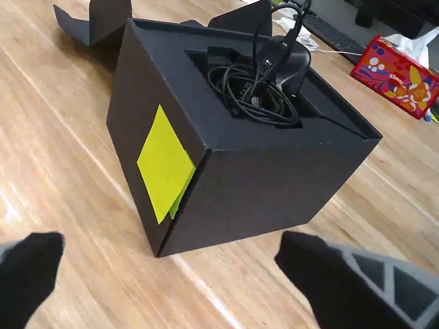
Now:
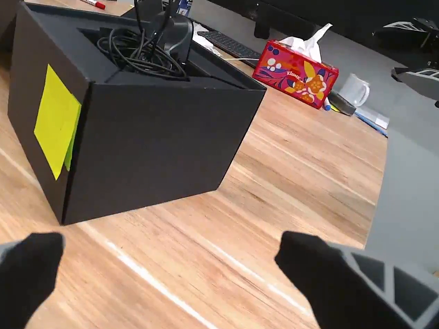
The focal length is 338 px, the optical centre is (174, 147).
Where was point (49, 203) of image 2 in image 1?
[145, 229]
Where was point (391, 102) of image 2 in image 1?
out of view
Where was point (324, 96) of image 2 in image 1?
[427, 106]
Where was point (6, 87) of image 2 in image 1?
[105, 91]
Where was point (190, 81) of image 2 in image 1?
[302, 127]
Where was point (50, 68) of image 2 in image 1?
[161, 110]
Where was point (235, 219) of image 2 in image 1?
hidden
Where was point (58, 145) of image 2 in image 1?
[163, 190]
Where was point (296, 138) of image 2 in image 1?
[393, 158]
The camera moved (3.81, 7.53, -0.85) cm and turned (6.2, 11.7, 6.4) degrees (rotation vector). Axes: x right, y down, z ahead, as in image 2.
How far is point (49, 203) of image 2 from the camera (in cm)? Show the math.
Same point in image 1: (145, 229)
Lens distortion: small
Without the rotation = (145, 229) rotated by (-6.2, -11.7, -6.4) degrees = (83, 280)
Parallax in y = 280 − 203 = 77 px
Pixels from centre = 280 − 147 = 133 px
Depth = (focal length × move down − pixels from centre × move ahead) / parallax = (338 × 7.53 − 133 × (-0.85)) / 77 = (2545.14 − (-113.05)) / 77 = 2658.19 / 77 = 34.5 cm
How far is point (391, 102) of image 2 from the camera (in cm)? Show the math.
Same point in image 1: out of view, so can't triangulate
Depth ≈ 122.9 cm
